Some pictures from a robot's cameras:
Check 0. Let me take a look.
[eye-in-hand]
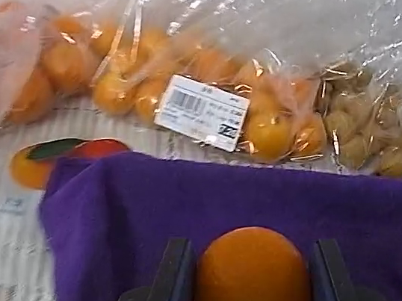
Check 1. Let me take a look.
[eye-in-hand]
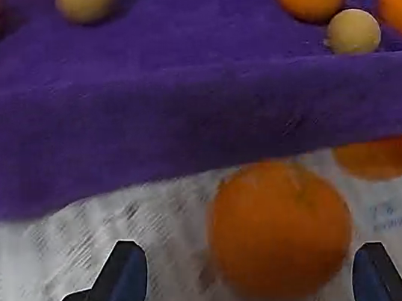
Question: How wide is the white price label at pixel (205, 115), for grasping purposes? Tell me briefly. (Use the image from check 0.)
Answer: The white price label at pixel (205, 115): about 1.6 inches.

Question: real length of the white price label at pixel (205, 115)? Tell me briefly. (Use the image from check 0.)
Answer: Roughly 2.3 inches at its longest.

